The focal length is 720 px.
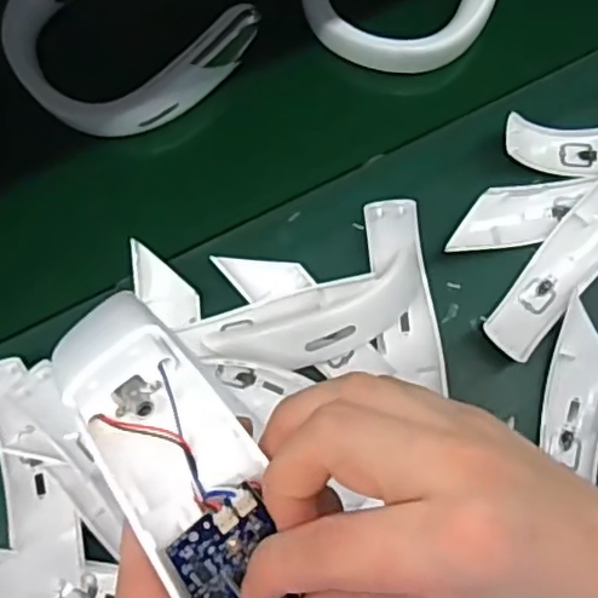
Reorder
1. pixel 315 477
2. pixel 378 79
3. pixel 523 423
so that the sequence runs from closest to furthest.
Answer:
pixel 315 477 → pixel 523 423 → pixel 378 79

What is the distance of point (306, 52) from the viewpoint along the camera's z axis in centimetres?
71.9

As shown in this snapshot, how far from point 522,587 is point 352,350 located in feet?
1.303

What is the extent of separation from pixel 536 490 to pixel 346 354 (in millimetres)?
393

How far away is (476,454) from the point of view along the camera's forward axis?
20.8 centimetres

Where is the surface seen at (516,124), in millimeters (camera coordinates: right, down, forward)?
(190, -153, 613)

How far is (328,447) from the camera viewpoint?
0.669 ft

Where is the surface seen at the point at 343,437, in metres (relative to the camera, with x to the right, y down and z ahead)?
(0.012, 0.038, 0.204)

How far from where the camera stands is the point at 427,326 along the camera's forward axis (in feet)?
1.967

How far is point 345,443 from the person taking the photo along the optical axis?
20.4cm

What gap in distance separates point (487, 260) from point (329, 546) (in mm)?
454

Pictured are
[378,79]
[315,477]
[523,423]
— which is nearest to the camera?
[315,477]

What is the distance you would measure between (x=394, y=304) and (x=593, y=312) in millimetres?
171

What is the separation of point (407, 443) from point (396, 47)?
0.514 metres

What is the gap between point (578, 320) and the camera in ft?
1.916

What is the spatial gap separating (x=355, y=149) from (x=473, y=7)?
191 mm

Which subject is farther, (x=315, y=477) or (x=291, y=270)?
(x=291, y=270)

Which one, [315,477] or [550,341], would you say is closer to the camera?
[315,477]

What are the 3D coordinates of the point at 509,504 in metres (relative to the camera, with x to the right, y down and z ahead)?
(0.056, 0.054, 0.196)

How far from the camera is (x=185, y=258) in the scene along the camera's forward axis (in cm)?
62.3

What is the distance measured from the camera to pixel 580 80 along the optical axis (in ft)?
2.092

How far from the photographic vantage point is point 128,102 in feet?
2.114
